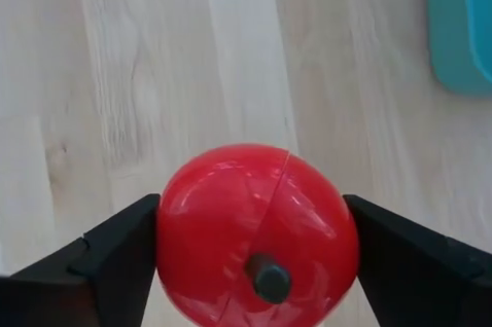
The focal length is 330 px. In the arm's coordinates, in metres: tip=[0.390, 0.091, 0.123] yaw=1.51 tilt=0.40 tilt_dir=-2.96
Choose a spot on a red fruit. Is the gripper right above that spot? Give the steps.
Red fruit: pixel (254, 237)
Where the gripper would land: (257, 213)
Error right in the image ≈ 0.000 m
Error up in the image ≈ -0.001 m
Image right, in the arm's axes = (cos(yaw), sin(yaw)) = (cos(1.51), sin(1.51)) = (0.061, 0.998)
Image up, in the arm's axes = (-sin(yaw), cos(yaw)) = (-0.998, 0.061)
Move = error right × image right + error up × image up = 0.000 × (0.061, 0.998) + (-0.001) × (-0.998, 0.061) = (0.001, 0.000) m
Target = tip + move = (0.390, 0.091) + (0.001, 0.000) = (0.391, 0.091) m
Length of the move = √(0.001² + 0.000²) = 0.001 m
Lined up (within 0.02 m)? 0.001 < 0.02, so yes
